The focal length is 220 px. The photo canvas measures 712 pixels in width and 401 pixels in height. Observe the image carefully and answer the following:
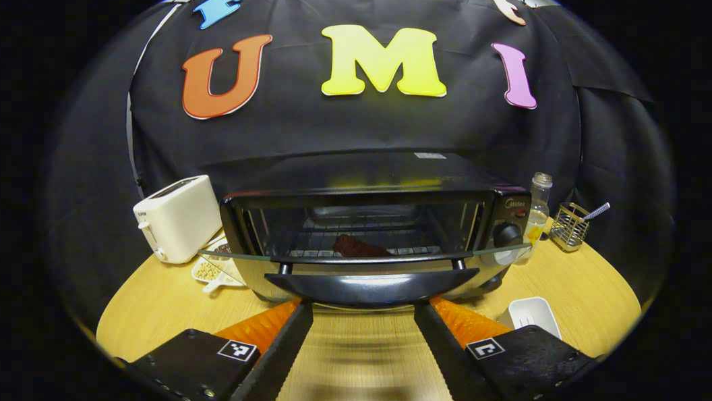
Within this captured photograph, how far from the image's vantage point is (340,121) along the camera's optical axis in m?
0.511

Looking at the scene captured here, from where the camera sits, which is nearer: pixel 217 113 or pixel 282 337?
pixel 282 337

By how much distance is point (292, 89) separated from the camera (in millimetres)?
480

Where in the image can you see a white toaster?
(179, 217)

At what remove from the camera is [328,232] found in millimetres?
373

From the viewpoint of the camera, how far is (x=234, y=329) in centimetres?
8.3

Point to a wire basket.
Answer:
(573, 226)

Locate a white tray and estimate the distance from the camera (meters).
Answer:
(529,312), 0.178 meters

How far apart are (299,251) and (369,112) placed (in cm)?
41.1

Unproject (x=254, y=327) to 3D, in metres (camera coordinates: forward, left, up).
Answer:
(0.090, 0.057, -0.078)

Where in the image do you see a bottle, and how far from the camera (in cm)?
(538, 207), 26.0 cm

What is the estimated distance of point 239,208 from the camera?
19.2 centimetres

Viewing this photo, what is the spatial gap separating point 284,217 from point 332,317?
17.6 cm

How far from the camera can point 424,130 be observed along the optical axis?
522mm

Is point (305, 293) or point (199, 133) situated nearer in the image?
point (305, 293)

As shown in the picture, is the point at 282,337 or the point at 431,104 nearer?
the point at 282,337

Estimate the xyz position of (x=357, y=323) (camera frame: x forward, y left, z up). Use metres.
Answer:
(0.237, 0.000, -0.180)

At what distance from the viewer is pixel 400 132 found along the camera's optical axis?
1.715ft

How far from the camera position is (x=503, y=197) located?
170mm

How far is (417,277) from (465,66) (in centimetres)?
69.3

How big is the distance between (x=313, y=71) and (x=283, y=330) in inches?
23.90

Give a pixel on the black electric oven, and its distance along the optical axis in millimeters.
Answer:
(367, 183), 194 millimeters
